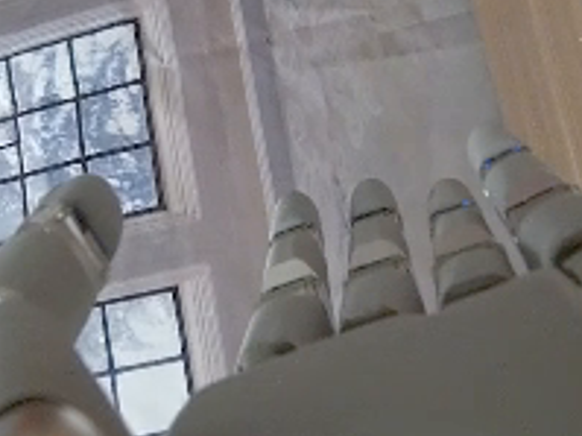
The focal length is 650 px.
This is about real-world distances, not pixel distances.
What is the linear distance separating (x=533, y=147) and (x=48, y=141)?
0.414m

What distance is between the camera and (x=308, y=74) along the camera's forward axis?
1.832 feet

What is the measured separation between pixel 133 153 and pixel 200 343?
0.164m

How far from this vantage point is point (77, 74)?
0.586 metres

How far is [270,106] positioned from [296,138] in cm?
3.5

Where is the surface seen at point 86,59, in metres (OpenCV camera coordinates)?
(-0.190, -0.135, 0.585)

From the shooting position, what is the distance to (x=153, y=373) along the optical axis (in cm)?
56.2

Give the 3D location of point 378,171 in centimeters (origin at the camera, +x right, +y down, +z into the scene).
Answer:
(7.2, -3.8, 54.8)

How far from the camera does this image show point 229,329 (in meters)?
0.555

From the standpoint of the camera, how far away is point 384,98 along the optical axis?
1.809 ft

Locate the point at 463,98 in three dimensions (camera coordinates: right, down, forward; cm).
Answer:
(14.4, -9.4, 54.5)

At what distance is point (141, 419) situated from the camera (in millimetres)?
564

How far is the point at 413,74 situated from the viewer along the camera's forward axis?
550 millimetres

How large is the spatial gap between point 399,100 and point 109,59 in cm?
26.3

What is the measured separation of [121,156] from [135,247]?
76 mm

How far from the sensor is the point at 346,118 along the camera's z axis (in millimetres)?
554

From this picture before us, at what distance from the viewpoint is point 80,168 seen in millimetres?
581
